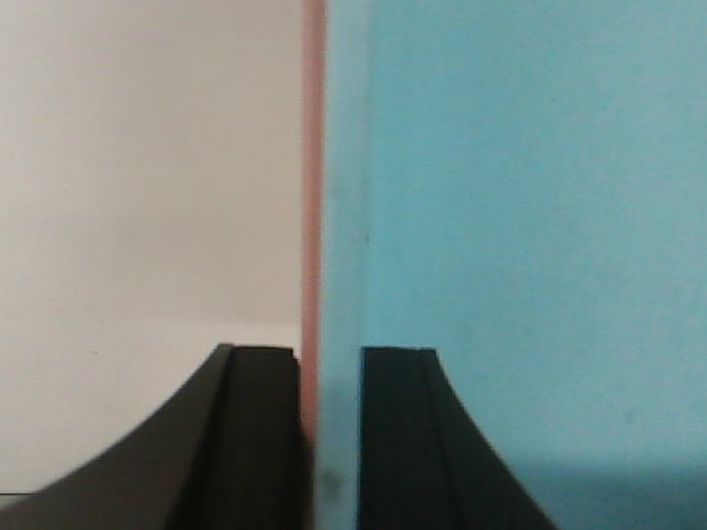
- Looking at this photo, what's the depth of the surface at (82, 403)? Tell me briefly.
- 28.3 centimeters.
- Give the depth of the surface at (558, 300) relative to the camera. Tell me briefly.
- Looks like 19.1 centimeters.
- Identify whichever of the surface at (270, 84) and the blue wall near (562, 142) lies farther from the camera. Tell me briefly.
- I think the surface at (270, 84).
- the depth at the surface at (255, 220)? Tell me briefly.
- It's 27.5 centimeters away.
- Given the surface at (286, 277) and the surface at (561, 186), return the one farther from the camera. Tell me briefly.
- The farther one is the surface at (286, 277).
